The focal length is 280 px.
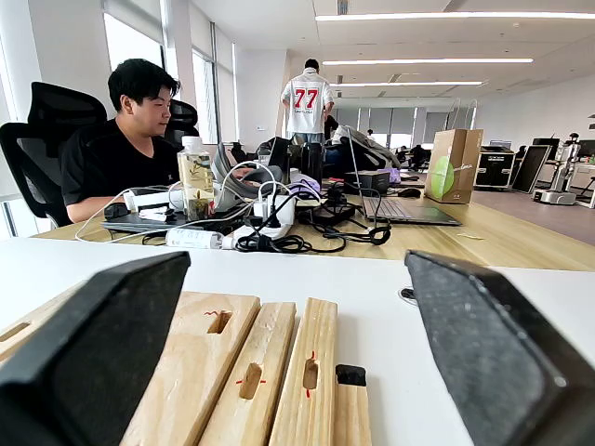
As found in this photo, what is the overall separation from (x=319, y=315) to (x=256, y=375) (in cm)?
9.1

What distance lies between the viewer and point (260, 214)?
620mm

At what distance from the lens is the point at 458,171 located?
107.8cm

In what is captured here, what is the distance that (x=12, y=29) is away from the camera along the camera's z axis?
1.244 m

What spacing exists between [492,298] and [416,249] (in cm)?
54.6

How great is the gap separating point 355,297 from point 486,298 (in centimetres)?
30.7

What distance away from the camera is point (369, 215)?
0.786 metres

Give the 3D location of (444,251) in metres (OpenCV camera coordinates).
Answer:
(0.293, 0.023, 0.560)

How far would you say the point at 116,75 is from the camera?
1.006m

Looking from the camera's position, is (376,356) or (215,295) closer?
(376,356)

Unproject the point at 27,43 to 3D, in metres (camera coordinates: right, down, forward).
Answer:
(-1.253, -0.914, 1.268)

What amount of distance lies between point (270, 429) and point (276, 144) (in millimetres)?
1027

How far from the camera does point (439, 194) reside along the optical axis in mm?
1118

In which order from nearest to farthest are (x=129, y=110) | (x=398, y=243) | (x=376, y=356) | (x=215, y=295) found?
(x=376, y=356), (x=215, y=295), (x=398, y=243), (x=129, y=110)

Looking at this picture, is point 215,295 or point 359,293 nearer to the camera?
point 215,295

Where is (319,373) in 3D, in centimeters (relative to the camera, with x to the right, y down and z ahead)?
(1.7, 10.0, 21.2)

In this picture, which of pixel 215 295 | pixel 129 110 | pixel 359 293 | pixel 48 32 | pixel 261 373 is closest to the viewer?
pixel 261 373

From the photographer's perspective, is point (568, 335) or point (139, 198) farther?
point (139, 198)

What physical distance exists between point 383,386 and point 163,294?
210 millimetres

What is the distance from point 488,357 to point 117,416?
83mm

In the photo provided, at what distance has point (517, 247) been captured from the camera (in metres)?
0.586

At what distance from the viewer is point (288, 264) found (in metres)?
0.458

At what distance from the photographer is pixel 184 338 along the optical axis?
0.780 feet
